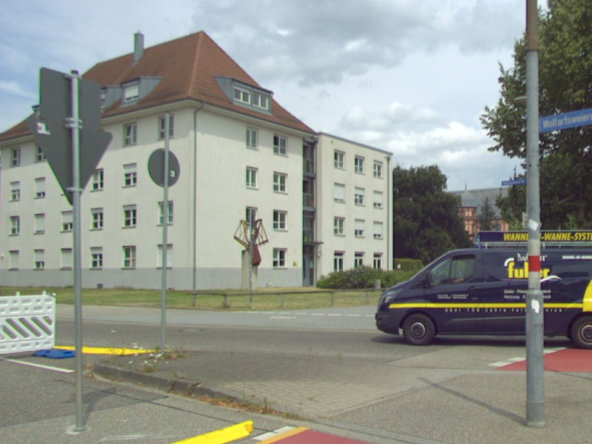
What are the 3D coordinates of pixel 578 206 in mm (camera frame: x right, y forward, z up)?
(10097, 20873, 568)

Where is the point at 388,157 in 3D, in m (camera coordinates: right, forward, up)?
(8.74, 57.33, 5.84)

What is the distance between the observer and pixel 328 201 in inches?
1972

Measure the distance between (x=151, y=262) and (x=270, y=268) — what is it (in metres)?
8.00

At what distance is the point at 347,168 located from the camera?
52319 mm

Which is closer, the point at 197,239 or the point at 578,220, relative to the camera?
the point at 578,220

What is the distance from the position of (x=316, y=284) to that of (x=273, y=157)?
34.3 feet

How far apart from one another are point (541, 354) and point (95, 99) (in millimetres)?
8300

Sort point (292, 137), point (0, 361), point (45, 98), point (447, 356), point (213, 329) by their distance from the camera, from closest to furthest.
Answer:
1. point (45, 98)
2. point (447, 356)
3. point (0, 361)
4. point (213, 329)
5. point (292, 137)

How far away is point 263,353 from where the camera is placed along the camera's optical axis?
1136 cm

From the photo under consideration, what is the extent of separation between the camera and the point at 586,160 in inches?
818

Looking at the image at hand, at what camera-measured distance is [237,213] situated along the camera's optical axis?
42.7 metres

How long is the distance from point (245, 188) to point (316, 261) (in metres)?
9.34

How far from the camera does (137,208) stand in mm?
42961

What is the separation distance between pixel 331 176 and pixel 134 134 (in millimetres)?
15482

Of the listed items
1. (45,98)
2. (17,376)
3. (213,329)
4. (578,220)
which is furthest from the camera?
(578,220)

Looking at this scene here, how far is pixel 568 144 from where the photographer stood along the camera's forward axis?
20.0 metres

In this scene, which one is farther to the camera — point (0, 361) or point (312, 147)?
point (312, 147)

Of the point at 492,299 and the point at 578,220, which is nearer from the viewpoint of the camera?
the point at 492,299

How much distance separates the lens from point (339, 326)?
1734cm

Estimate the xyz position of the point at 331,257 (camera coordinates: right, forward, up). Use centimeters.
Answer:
(297, 5013, -281)

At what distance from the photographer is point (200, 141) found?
134 feet

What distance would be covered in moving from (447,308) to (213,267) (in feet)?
99.5
